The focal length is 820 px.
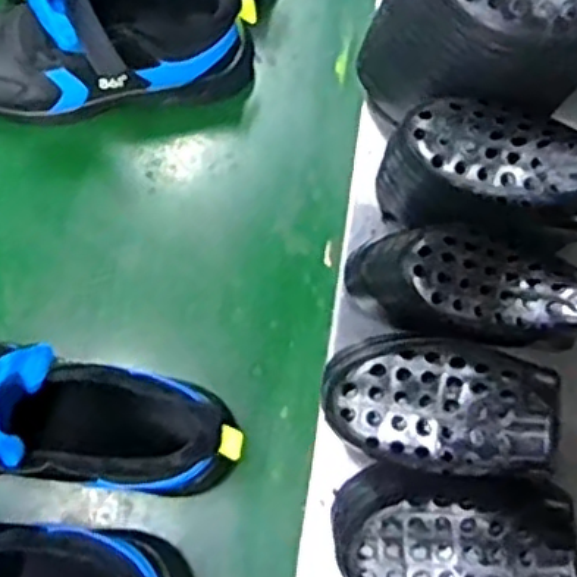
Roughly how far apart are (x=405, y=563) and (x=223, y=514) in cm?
19.6

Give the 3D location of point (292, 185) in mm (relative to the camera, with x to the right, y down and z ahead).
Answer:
(4, -95, 749)

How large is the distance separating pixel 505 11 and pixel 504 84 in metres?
0.089

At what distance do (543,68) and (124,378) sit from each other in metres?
0.396

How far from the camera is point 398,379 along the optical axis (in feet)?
1.737

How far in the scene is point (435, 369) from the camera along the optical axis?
0.529 m

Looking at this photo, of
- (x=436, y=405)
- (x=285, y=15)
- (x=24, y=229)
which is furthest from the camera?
(x=285, y=15)

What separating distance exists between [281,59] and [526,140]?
29.6cm

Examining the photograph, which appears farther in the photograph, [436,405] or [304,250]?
[304,250]

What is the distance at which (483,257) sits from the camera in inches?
22.24

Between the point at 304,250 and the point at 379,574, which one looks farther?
the point at 304,250

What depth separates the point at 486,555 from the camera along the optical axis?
1.676 ft

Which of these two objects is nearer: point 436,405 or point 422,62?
point 436,405

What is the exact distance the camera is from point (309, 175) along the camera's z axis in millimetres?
743

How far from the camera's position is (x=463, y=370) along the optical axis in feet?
1.734

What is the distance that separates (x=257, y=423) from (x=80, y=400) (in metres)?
0.149

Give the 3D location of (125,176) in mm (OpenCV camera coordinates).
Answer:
(-149, -102, 735)

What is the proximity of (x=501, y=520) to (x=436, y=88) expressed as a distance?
336 millimetres

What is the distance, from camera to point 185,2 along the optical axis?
737 millimetres

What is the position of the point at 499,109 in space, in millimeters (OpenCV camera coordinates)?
(154, -131, 599)

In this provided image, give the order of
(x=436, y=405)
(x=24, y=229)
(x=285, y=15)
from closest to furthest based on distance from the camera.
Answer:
(x=436, y=405), (x=24, y=229), (x=285, y=15)

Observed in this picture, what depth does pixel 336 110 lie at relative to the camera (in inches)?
30.31

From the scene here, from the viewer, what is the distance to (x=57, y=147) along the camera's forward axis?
0.723 m
